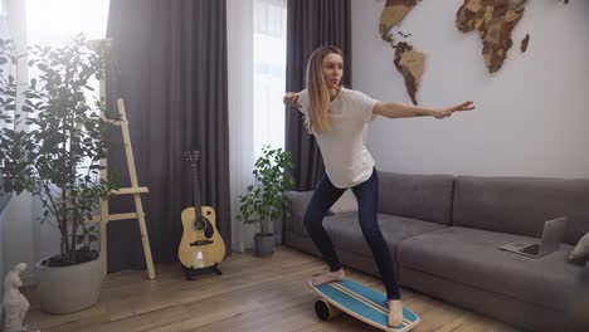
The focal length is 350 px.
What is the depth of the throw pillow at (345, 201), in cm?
313.5
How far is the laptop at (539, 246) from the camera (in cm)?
191.7
